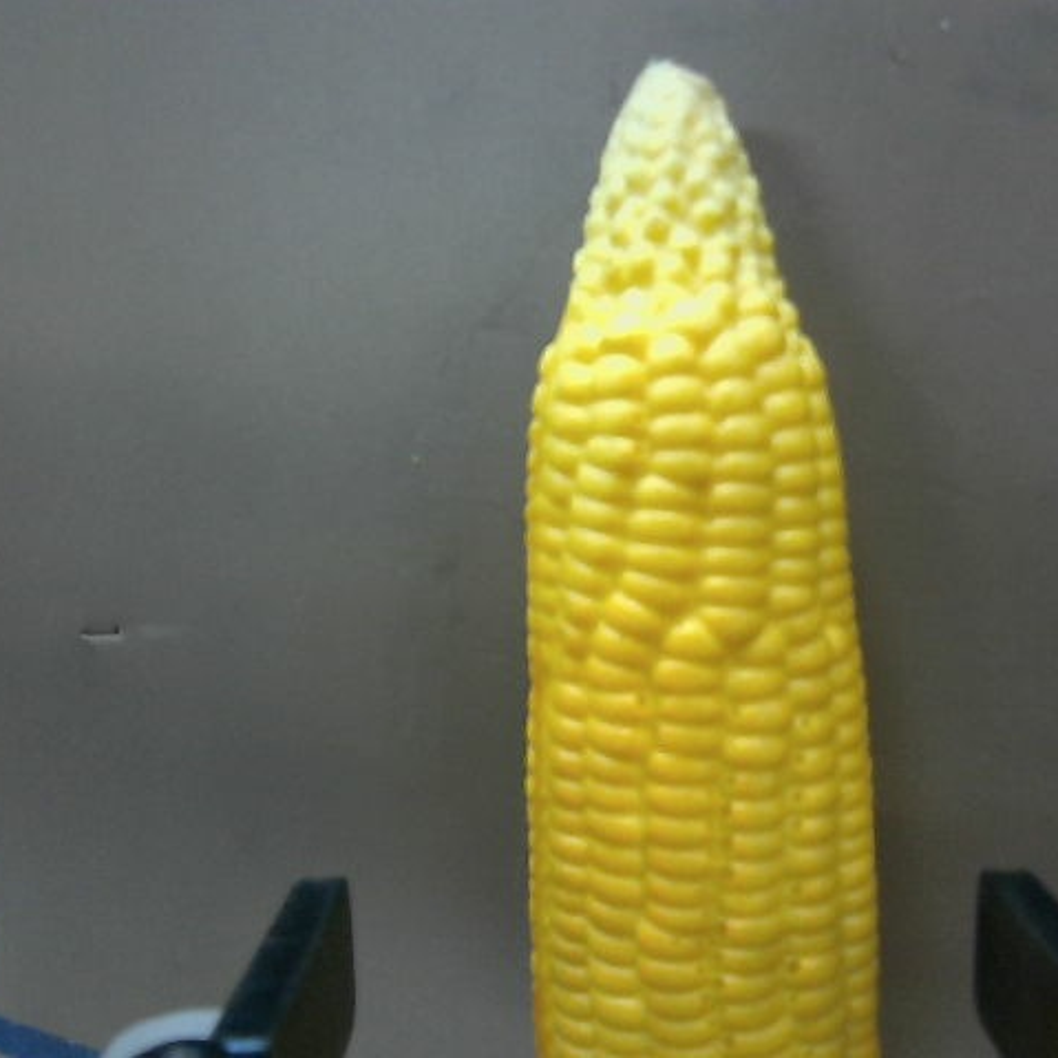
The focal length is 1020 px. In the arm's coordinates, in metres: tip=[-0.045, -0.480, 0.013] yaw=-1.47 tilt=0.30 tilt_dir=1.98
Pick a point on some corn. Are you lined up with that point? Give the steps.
Corn: at (699, 749)
Spot straight below the gripper: (654, 898)
Error right in the picture ~ 0.011 m
Error up in the picture ~ 0.039 m
Picture right, in the arm's axes = (cos(yaw), sin(yaw)) = (cos(-1.47), sin(-1.47)) = (0.101, -0.995)
Picture up, in the arm's axes = (-sin(yaw), cos(yaw)) = (0.995, 0.101)
Move = error right * picture right + error up * picture up = 0.011 * (0.101, -0.995) + 0.039 * (0.995, 0.101) = (0.040, -0.007) m
New position = tip + move = (-0.045, -0.480) + (0.040, -0.007) = (-0.005, -0.487) m
Distance to move = sqrt(0.040**2 + (-0.007)**2) = 0.041 m
Lined up (within 0.02 m)? 0.041 >= 0.02, so no
